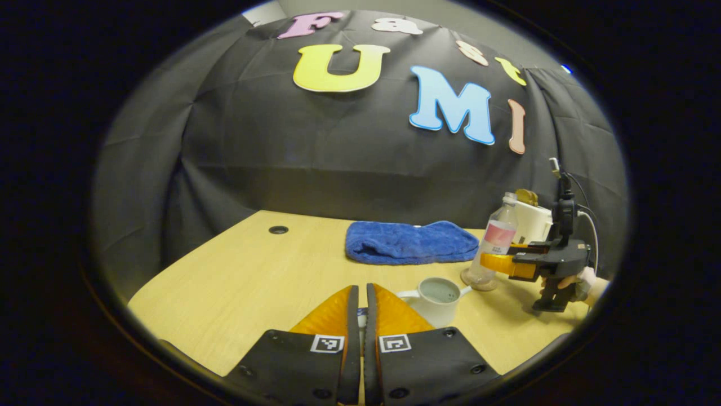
Hey, which is nearer the camera, the surface at (321, 94) or the surface at (362, 261)?
Answer:
surface at (362, 261)
What distance separates the surface at (372, 85) from the camera, in mm? Number only.
Answer:
494
Depth to the surface at (249, 304), please. (in mm) Number only.
Answer:
199
What's farther from the viewpoint: the surface at (319, 250) or the surface at (362, 284)?
Answer:
surface at (319, 250)
Judge whether the surface at (311, 246) lies more than 800 mm away from the camera. Return a boolean.
Answer:
False
